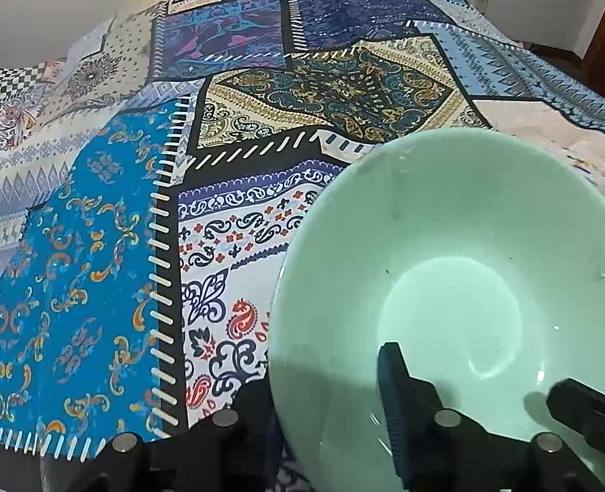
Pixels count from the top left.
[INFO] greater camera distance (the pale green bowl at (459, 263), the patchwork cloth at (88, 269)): patchwork cloth
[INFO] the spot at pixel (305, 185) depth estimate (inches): 6.9
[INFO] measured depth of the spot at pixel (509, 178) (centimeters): 11.5
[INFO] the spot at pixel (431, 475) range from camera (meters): 0.059
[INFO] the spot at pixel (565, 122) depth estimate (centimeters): 24.0
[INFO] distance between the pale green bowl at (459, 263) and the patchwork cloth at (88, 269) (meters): 0.201
